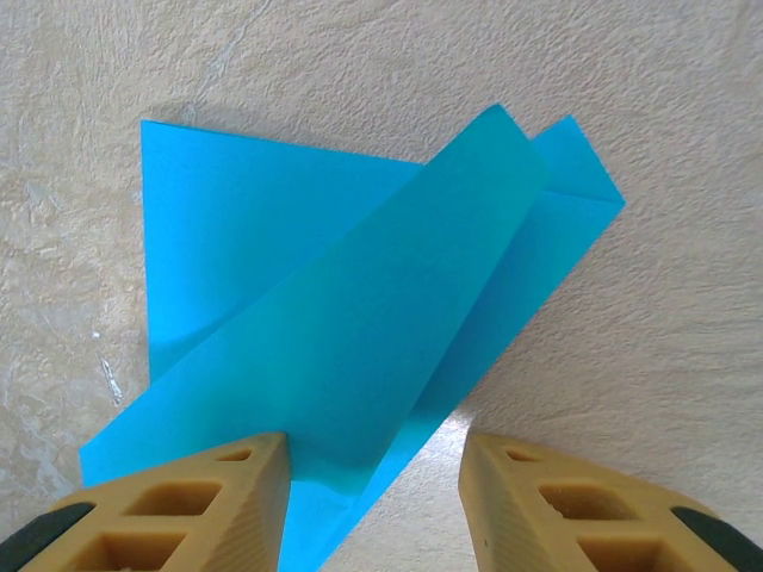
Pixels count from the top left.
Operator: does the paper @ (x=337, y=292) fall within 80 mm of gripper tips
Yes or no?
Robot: Yes.
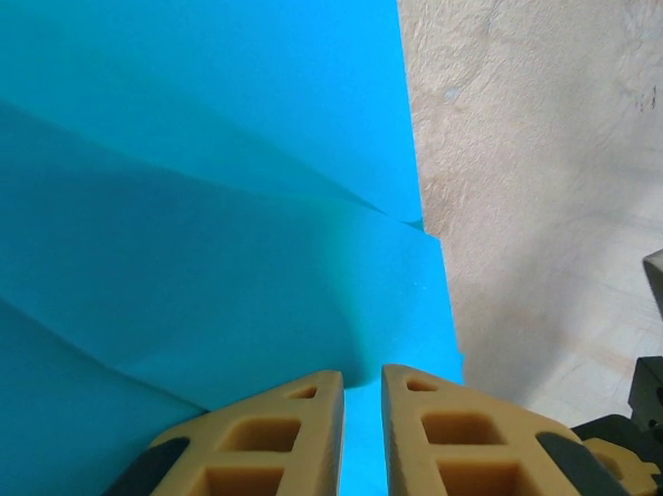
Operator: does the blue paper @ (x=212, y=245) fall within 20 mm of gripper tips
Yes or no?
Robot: No.
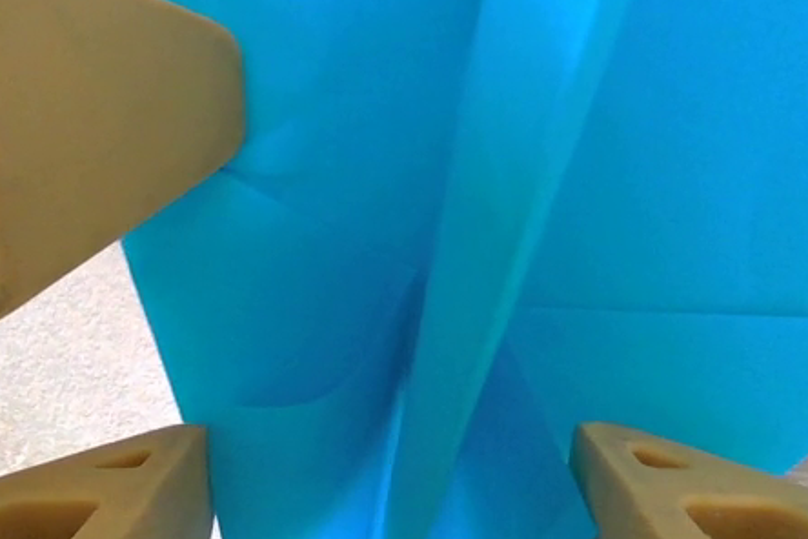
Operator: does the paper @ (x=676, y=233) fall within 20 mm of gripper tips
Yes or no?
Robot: No.
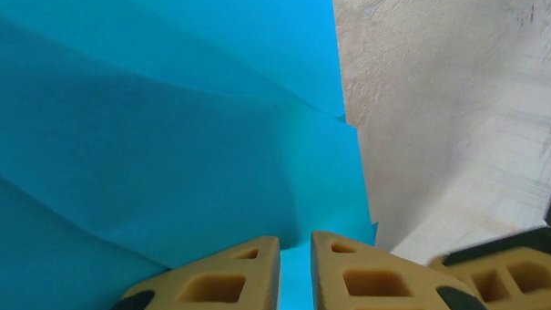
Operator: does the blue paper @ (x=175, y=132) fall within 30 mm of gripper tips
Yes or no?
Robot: No.
